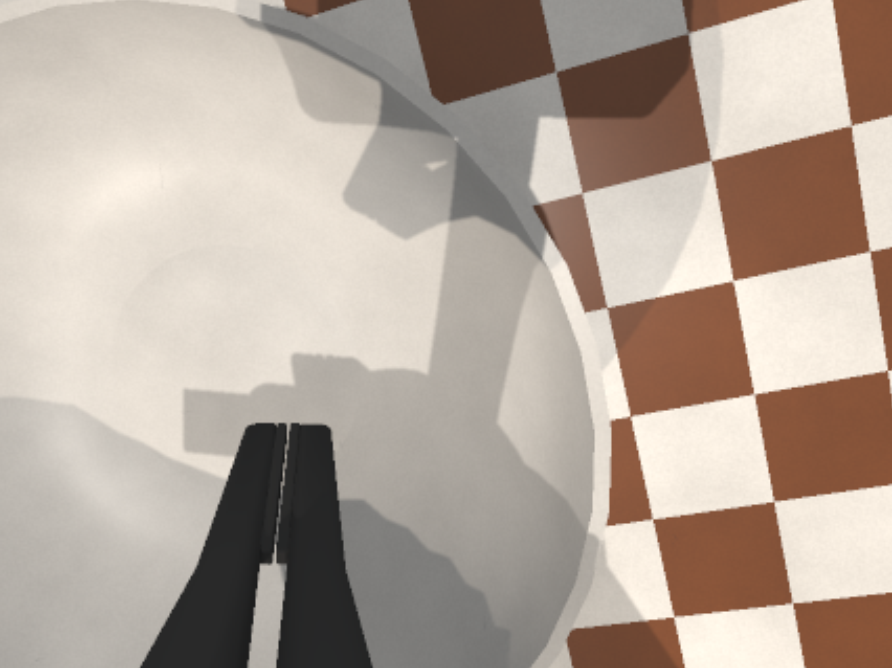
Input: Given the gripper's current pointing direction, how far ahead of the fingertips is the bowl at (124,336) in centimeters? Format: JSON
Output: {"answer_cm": 5.2}
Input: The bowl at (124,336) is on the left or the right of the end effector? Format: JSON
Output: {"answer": "left"}
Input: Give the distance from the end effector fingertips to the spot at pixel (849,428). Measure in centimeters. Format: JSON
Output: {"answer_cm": 14.4}
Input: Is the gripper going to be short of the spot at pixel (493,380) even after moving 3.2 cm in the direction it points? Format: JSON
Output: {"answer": false}
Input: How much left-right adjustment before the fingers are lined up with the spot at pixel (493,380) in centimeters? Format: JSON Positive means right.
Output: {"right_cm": 4.8}
